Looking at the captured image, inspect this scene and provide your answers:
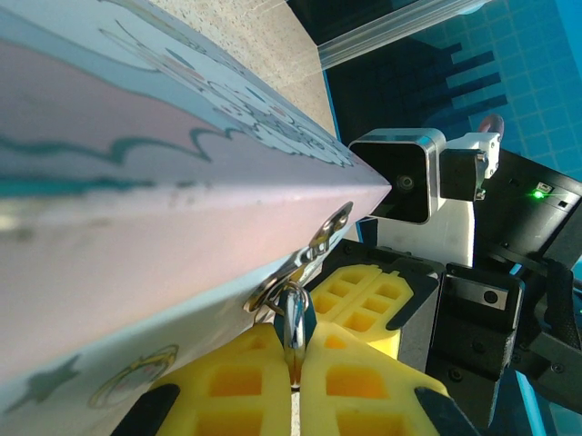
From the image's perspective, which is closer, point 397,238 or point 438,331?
point 438,331

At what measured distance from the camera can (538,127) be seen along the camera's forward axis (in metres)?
0.598

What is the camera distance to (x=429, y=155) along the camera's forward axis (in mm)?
157

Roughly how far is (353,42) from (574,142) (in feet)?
1.432

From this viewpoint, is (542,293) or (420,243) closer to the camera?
(420,243)

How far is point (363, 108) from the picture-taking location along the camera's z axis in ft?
2.401

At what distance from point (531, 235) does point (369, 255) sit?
10.3 centimetres

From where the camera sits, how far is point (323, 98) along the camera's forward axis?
649 millimetres

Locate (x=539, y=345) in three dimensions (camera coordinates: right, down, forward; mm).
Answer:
(147, 76, 207)

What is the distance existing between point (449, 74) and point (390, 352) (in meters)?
0.678

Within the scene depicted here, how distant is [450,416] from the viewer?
54 mm

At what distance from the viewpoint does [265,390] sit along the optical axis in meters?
0.062

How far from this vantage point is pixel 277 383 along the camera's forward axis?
2.50 inches

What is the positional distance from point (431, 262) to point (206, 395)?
0.140 meters

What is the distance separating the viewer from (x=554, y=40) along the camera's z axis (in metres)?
0.596

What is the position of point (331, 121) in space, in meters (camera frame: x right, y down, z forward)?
(0.076, -0.181, 0.666)

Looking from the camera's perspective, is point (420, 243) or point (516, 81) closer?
point (420, 243)
